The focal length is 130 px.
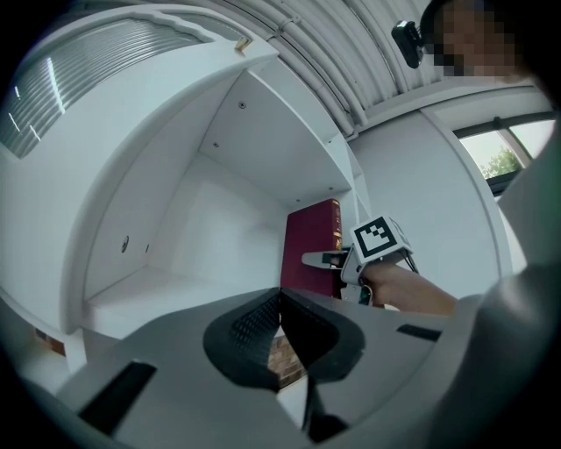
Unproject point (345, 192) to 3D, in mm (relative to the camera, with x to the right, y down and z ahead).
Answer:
(200, -96, 376)

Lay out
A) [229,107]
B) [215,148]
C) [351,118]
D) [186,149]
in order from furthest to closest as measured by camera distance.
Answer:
[351,118] → [215,148] → [229,107] → [186,149]

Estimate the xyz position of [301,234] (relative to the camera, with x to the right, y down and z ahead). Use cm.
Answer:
(5.5, 2.8, 33.6)

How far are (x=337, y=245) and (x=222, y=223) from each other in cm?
27.5

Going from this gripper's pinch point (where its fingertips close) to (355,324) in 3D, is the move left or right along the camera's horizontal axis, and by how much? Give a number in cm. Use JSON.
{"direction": "right", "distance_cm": 2.9}

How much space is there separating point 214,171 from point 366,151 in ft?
4.348

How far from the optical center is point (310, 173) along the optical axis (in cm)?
33.8

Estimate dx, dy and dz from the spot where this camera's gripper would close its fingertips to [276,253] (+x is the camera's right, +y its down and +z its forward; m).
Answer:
(-0.021, 0.044, 0.311)

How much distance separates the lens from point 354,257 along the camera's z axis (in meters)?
0.181

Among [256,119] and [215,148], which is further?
[215,148]

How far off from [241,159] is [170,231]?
0.244m

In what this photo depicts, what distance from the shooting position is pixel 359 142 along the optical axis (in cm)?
111.3

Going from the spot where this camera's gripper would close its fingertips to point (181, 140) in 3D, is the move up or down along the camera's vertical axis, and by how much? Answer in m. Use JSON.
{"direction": "up", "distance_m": 0.151}

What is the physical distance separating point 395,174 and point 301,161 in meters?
0.963

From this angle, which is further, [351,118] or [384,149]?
[351,118]

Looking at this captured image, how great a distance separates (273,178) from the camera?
37.6 cm

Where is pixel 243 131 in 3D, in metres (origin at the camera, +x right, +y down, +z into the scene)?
(-0.080, -0.197, 0.245)

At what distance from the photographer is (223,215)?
0.324 meters

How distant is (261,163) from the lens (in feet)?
1.074

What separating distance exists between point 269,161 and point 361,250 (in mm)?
286

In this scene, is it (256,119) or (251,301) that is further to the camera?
(256,119)

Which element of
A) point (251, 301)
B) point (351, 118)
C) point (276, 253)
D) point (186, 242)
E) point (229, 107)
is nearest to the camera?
point (251, 301)

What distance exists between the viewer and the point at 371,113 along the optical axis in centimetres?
92.1

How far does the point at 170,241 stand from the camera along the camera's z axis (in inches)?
9.04

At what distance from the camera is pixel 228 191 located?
13.56 inches

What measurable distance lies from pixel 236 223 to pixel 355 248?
0.940ft

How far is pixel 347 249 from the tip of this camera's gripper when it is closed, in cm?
14.3
